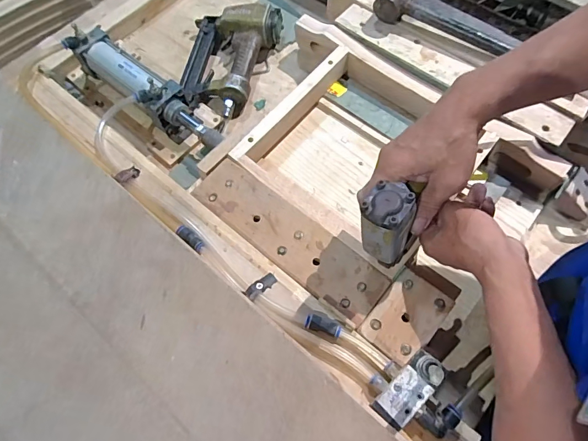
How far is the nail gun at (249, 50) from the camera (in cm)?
68.5
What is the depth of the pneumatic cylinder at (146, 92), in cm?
63.8
